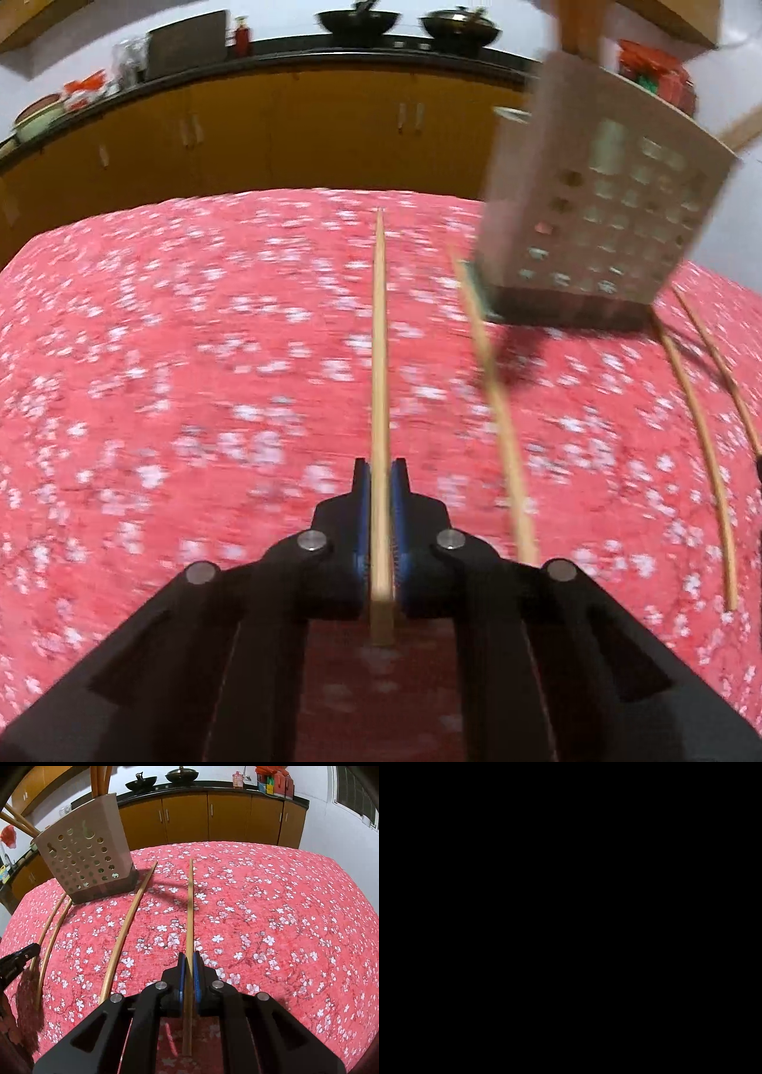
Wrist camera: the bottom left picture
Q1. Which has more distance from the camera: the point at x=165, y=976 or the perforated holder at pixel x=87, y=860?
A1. The perforated holder at pixel x=87, y=860.

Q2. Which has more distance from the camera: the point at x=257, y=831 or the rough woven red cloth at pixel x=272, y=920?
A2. The point at x=257, y=831.

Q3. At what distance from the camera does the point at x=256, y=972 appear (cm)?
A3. 11.9 centimeters.

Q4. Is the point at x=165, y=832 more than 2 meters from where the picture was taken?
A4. No.

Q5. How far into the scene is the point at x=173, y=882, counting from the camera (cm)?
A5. 20.9 centimeters.

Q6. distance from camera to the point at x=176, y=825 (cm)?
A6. 110.7 centimeters.

